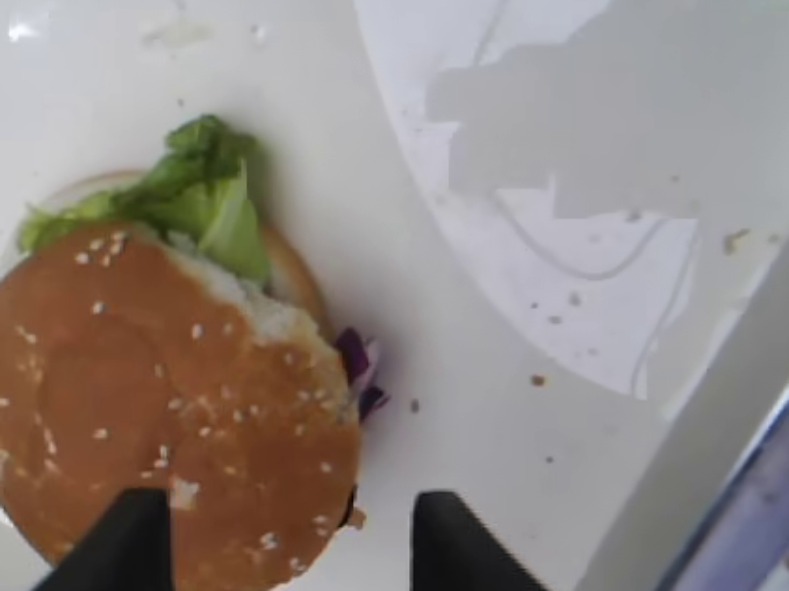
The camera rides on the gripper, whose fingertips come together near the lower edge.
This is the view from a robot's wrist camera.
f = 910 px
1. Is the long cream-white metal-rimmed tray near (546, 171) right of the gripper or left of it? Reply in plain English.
To line up with the long cream-white metal-rimmed tray near (546, 171), the gripper must shift right.
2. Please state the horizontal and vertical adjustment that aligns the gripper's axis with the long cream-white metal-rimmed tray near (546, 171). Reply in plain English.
The alignment correction needed for the long cream-white metal-rimmed tray near (546, 171) in the gripper's own frame is 5.3 cm to the right and 3.2 cm up.
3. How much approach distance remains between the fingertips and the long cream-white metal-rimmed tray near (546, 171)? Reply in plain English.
The forward distance from the fingertips along the tool axis to the long cream-white metal-rimmed tray near (546, 171) is 8.8 cm.
